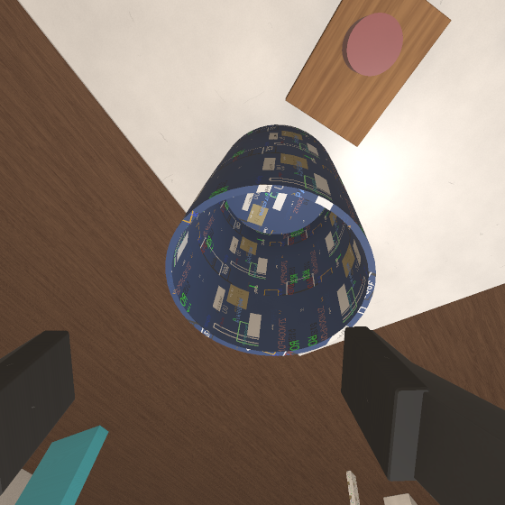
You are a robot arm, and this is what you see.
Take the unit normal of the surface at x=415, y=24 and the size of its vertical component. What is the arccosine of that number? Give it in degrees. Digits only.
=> 0
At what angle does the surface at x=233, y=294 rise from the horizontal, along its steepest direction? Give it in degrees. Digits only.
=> 89
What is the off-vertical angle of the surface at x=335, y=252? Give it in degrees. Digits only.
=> 1
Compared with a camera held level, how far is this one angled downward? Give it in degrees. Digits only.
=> 58
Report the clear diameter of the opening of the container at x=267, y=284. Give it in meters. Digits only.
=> 0.102
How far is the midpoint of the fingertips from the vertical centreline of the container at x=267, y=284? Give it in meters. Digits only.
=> 0.020
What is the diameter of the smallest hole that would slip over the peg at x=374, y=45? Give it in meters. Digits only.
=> 0.034
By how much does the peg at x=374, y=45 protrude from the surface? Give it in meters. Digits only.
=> 0.023
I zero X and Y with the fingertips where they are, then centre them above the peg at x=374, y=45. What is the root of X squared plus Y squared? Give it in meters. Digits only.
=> 0.122
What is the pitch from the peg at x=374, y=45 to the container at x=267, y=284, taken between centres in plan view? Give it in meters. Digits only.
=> 0.121
